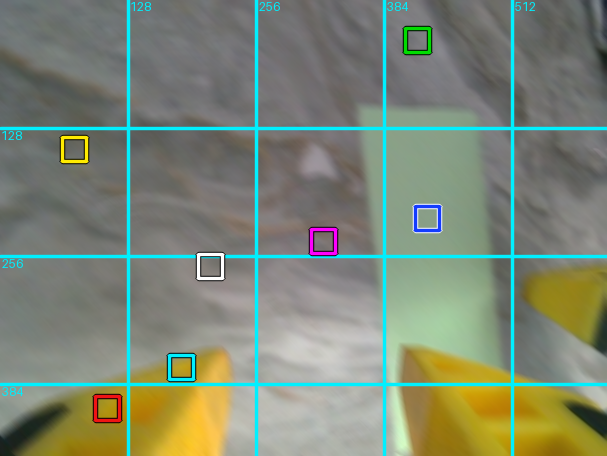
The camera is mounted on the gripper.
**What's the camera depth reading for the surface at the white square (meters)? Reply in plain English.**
Relative to the camera, the surface at the white square sits at a depth of 0.160 meters.

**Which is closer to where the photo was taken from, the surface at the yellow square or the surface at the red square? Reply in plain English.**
Looking at the surface at the yellow square and the surface at the red square, what sits nearer the lens is the surface at the red square.

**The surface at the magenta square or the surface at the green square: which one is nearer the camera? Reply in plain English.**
Looking at the surface at the magenta square and the surface at the green square, what sits nearer the lens is the surface at the magenta square.

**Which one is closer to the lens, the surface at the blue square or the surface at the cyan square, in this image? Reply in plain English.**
Comparing the surface at the blue square with the surface at the cyan square, the nearer to the camera is the surface at the cyan square.

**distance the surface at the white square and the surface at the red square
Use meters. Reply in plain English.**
Between the surface at the white square and the surface at the red square, the distance is 0.095 meters.

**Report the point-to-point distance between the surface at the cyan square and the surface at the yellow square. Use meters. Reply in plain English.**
The segment joining the surface at the cyan square and the surface at the yellow square has a length of 0.100 meters.

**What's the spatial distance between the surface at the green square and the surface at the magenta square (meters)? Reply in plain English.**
A straight line from the surface at the green square to the surface at the magenta square would be 0.145 meters long.

